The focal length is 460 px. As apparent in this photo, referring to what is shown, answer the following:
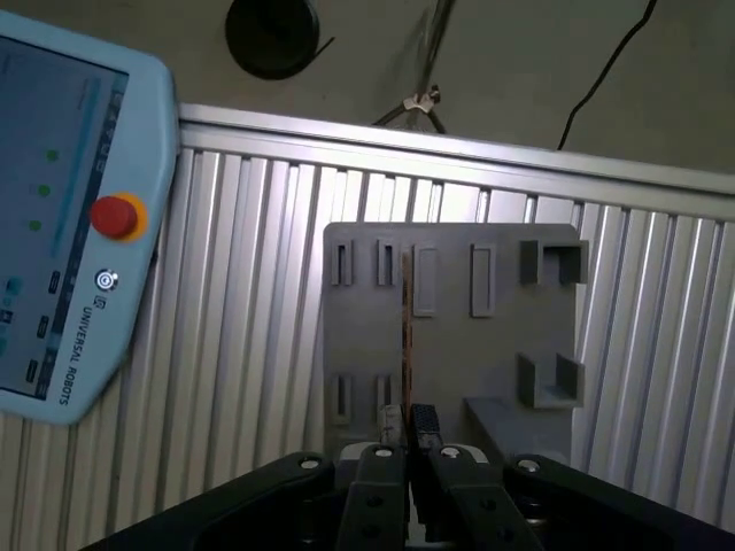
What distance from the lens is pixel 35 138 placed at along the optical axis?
0.339 meters

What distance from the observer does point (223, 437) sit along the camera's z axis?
1.248 feet

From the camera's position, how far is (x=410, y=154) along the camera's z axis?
0.374 metres

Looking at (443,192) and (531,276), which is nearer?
(531,276)

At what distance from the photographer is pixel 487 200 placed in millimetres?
375

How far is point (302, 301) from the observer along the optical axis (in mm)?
376

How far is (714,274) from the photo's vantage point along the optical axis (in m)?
0.377

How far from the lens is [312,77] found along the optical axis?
115.1 centimetres

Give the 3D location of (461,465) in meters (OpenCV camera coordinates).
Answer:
(0.023, 0.046, 0.113)

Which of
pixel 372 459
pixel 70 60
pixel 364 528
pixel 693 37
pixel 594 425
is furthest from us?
pixel 693 37

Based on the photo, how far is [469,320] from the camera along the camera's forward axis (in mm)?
370

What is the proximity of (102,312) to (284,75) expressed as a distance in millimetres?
967

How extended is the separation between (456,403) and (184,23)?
3.984 ft

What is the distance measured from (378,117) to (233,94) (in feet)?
1.231

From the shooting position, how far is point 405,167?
37.2cm

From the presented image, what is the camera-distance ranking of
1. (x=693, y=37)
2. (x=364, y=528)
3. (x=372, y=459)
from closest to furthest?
(x=364, y=528) → (x=372, y=459) → (x=693, y=37)

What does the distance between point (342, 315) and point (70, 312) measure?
0.682ft

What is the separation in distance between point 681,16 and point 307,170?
50.14 inches

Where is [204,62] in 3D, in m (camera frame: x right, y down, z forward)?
(-0.418, -0.558, 1.153)

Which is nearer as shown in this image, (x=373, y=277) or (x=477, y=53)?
(x=373, y=277)

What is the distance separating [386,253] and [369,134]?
98 mm

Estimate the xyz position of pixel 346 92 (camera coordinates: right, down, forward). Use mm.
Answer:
(-56, -478, 1151)

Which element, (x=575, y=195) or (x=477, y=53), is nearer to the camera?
(x=575, y=195)
